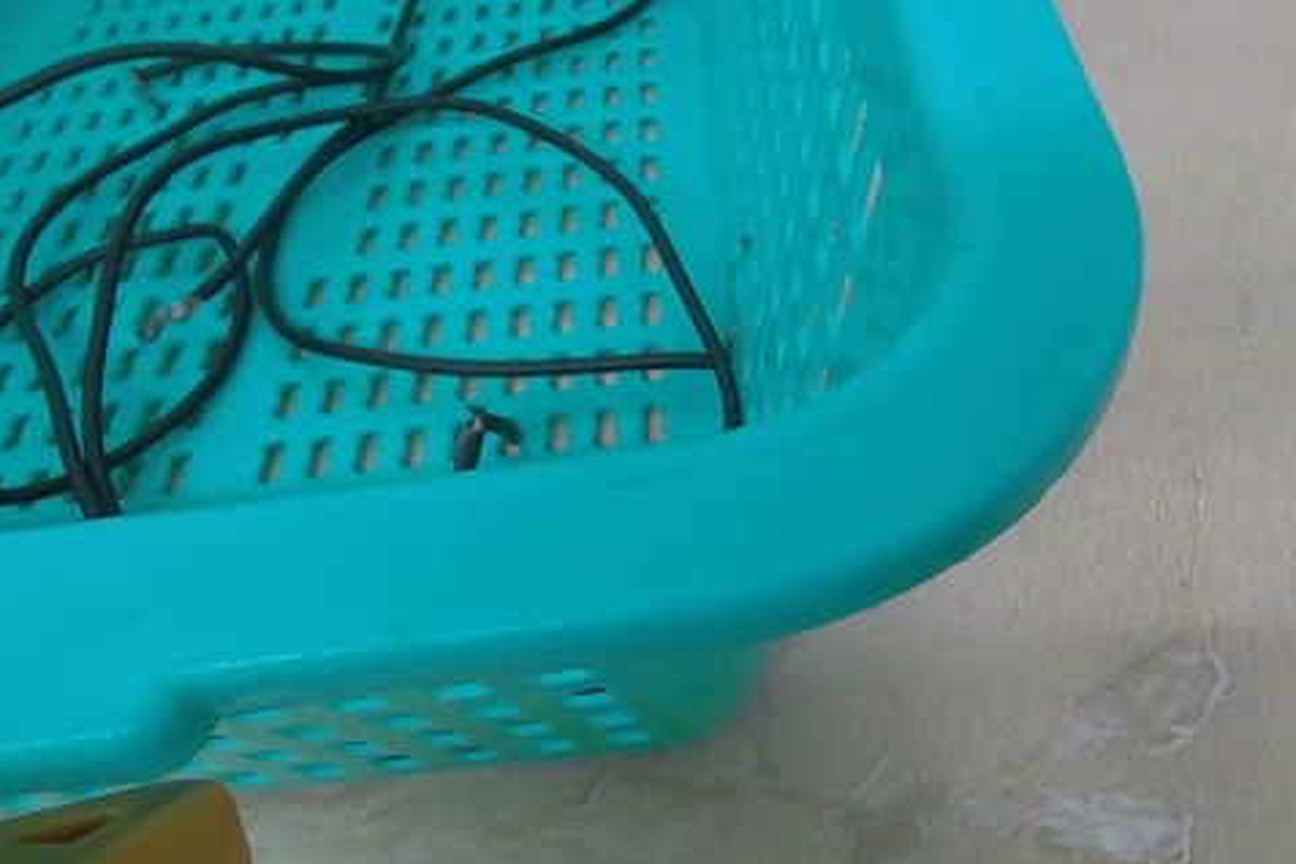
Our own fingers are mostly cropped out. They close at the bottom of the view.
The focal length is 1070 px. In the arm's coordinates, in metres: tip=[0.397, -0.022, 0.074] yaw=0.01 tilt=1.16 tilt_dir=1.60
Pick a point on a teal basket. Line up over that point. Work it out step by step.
Teal basket: pixel (849, 104)
Spot straight below the gripper: (781, 836)
Gap right in the picture ≈ 0.010 m
Gap up in the picture ≈ 0.068 m
Picture right, in the arm's axes = (cos(yaw), sin(yaw)) = (cos(0.01), sin(0.01)) = (1.000, 0.010)
Picture up, in the arm's axes = (-sin(yaw), cos(yaw)) = (-0.010, 1.000)
Move = gap right · picture right + gap up · picture up = 0.010 · (1.000, 0.010) + 0.068 · (-0.010, 1.000) = (0.009, 0.068) m
Goal = tip + move = (0.397, -0.022) + (0.009, 0.068) = (0.406, 0.046) m
Length of the move = √(0.009² + 0.068²) = 0.069 m
Lined up already (within 0.02 m)? 0.069 ≥ 0.02, so no
